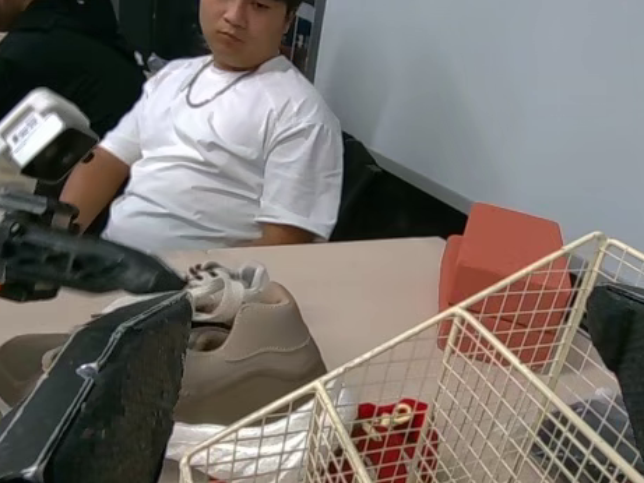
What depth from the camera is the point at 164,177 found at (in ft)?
3.226

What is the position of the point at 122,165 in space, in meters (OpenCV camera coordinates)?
(-0.387, -0.146, 1.075)

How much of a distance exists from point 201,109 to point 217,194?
0.156m

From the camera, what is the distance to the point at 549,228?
632 mm

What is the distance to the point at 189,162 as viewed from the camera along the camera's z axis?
0.972 m

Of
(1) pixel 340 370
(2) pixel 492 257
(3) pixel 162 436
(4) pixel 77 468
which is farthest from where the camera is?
(2) pixel 492 257

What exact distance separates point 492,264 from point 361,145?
1.815ft

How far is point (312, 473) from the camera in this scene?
0.285 m

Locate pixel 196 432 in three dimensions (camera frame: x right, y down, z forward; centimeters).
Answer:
(-7.1, 10.8, 31.0)

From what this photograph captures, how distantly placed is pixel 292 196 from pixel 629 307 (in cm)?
84.1

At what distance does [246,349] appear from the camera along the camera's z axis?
0.308 m

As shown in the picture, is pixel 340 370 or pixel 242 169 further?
pixel 242 169

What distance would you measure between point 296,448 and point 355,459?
0.220ft

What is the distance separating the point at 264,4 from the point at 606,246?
0.777 m

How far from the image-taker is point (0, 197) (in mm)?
316

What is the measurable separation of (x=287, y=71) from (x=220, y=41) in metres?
0.124

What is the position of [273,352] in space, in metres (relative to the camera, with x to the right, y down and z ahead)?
(-0.028, 0.063, 0.310)

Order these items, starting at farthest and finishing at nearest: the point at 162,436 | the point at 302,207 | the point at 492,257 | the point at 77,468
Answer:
the point at 302,207
the point at 492,257
the point at 162,436
the point at 77,468

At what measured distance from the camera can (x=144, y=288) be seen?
292mm

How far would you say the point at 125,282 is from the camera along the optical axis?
0.955ft

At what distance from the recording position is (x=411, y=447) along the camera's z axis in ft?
1.091

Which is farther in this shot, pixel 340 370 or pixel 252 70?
pixel 252 70
